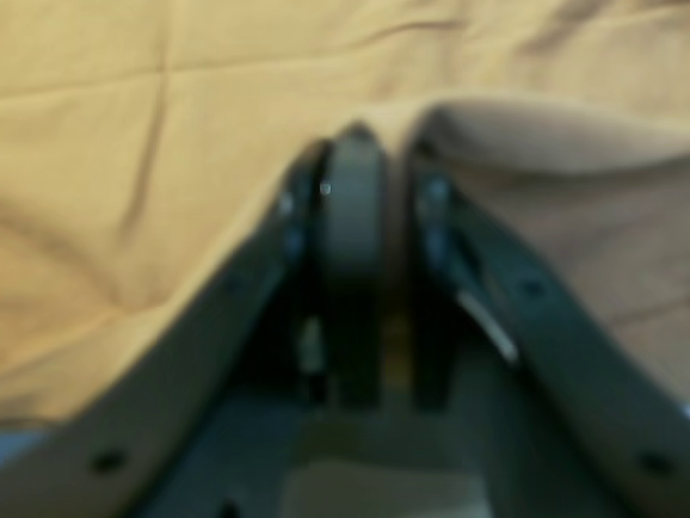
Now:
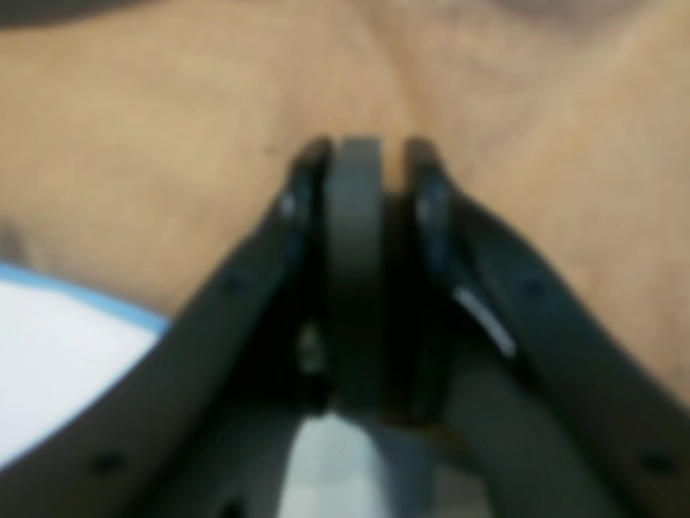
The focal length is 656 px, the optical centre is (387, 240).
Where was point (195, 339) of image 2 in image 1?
on the gripper
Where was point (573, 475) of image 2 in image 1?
on the gripper
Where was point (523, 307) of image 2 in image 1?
on the gripper
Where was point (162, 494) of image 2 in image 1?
on the gripper
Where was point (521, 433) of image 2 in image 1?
on the gripper
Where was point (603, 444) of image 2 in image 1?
on the gripper
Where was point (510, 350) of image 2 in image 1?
on the gripper
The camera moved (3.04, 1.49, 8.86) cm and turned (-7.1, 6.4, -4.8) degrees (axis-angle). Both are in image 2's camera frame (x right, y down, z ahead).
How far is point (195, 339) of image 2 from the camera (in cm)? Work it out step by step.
Same point in image 1: it moves with the camera, so can't triangulate
Estimated depth ≈ 7.5 cm
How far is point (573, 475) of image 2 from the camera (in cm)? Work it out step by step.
Same point in image 1: it moves with the camera, so can't triangulate
Estimated depth ≈ 6.1 cm
